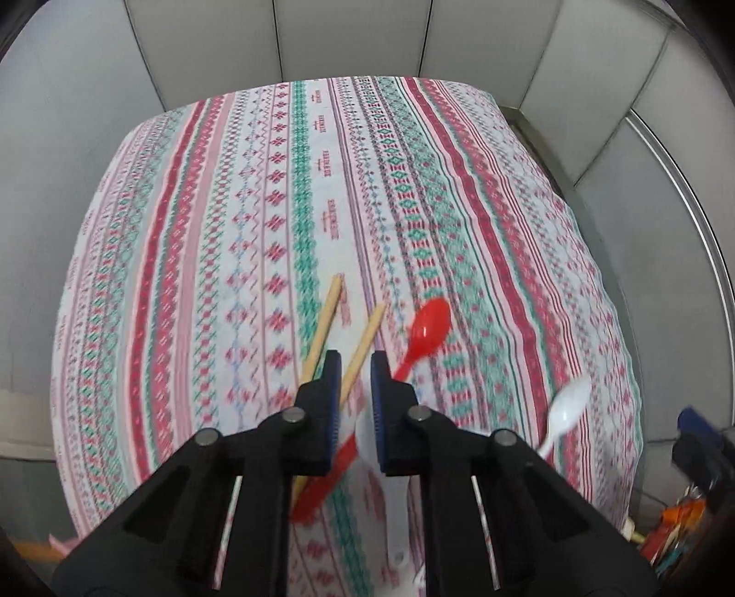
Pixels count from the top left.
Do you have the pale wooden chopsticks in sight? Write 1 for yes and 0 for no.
1
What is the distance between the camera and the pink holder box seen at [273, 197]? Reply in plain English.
I can't find the pink holder box in this picture.
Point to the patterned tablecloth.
[230, 184]
